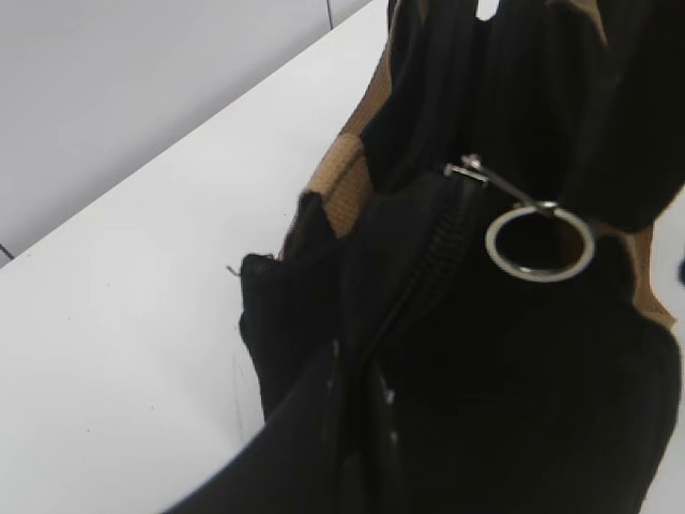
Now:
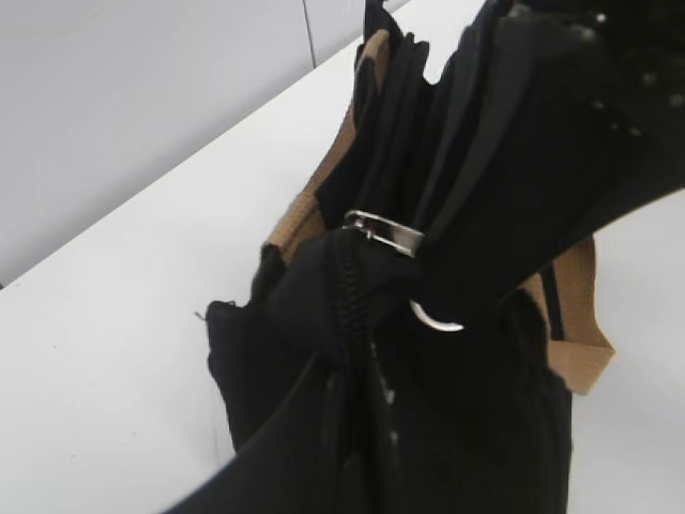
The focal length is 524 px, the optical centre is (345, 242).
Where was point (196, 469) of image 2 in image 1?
[219, 445]
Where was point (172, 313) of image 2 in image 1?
[190, 283]
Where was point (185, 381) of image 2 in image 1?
[205, 353]
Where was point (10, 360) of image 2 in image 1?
[21, 331]
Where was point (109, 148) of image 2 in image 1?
[120, 113]
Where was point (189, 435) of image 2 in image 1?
[211, 409]
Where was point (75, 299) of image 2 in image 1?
[88, 268]
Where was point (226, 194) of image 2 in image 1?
[243, 160]
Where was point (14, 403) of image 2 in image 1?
[26, 376]
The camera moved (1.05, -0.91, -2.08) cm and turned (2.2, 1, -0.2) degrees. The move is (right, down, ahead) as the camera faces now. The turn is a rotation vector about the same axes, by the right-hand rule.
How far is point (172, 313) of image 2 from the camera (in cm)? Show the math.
Match in image 1: (190, 283)
Lens distortion: small
With the camera's turn undone = (190, 283) rotated by (-2.2, -1, 0.2) degrees = (179, 303)
Parallax in y = 303 - 313 = -10 px
Pixels from centre = 303 - 242 = 61 px
Depth = (focal length × move down - pixels from centre × move ahead) / parallax = (524 × (-0.91) - 61 × (-2.08)) / (-10) = (-476.84 - (-126.88)) / (-10) = -349.96 / (-10) = 35.0 cm
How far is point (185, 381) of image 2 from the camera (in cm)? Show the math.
Match in image 1: (205, 353)
Lens distortion: small
With the camera's turn undone = (205, 353) rotated by (-2.2, -1, 0.2) degrees = (193, 374)
Parallax in x = 193 - 185 = 8 px, too small to triangulate
Depth by eye ≈ 30.9 cm
